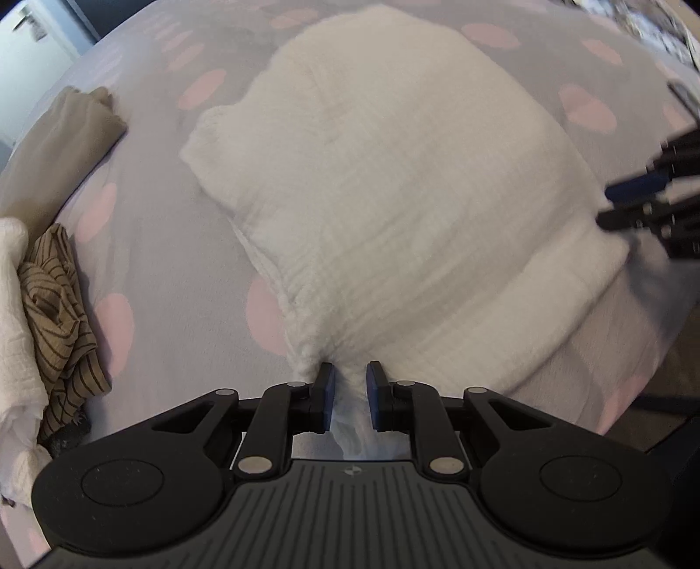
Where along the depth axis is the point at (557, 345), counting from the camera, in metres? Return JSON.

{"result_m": 0.154}

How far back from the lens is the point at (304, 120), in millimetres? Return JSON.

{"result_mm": 196}

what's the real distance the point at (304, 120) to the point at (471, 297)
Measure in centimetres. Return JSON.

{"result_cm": 15.5}

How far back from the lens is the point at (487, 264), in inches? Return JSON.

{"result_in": 6.3}

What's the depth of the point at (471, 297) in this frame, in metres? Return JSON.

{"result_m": 0.156}

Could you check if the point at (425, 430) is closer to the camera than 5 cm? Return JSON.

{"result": false}

